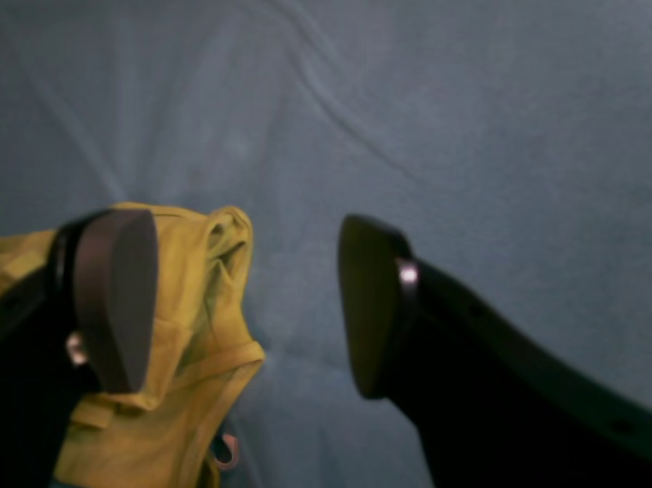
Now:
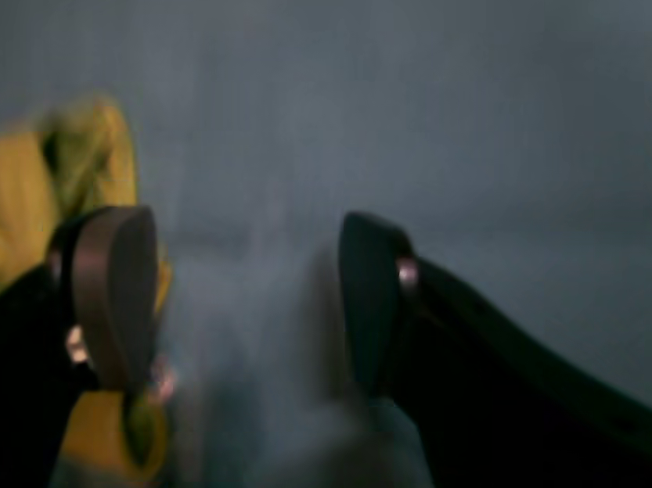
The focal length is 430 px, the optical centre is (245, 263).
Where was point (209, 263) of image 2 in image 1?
[296, 358]
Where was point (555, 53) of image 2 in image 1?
[592, 292]
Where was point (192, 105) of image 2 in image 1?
[310, 232]
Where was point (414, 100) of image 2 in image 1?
[488, 289]
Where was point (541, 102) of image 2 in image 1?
[577, 322]
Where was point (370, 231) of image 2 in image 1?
on the gripper
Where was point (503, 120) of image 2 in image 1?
[549, 326]
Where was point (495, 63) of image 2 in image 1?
[550, 284]
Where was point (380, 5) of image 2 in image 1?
[474, 213]
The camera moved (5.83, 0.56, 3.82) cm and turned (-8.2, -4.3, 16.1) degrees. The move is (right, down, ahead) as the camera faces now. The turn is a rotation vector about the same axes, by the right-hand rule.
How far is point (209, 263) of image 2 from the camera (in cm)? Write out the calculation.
Same point in image 1: (296, 358)
Lens distortion: small
Without the rotation = (296, 358) rotated by (8.2, 4.3, -16.1) degrees = (343, 274)
Shift in x = 343 − 209 = 134 px
Pixels from centre = 343 − 245 = 98 px
Depth = (focal length × move right − pixels from centre × move ahead) ÷ shift = (430 × 5.83 − 98 × 3.82) ÷ 134 = (2506.9 − 374.36) ÷ 134 = 2132.54 ÷ 134 = 15.9 cm
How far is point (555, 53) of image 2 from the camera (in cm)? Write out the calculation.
Same point in image 1: (592, 292)
Lens distortion: small
Without the rotation = (592, 292) rotated by (8.2, 4.3, -16.1) degrees = (640, 120)
Shift in x = 640 − 555 = 85 px
Pixels from centre = 640 − 245 = 395 px
Depth = (focal length × move right − pixels from centre × move ahead) ÷ shift = (430 × 5.83 − 395 × 3.82) ÷ 85 = (2506.9 − 1508.9) ÷ 85 = 998 ÷ 85 = 11.7 cm
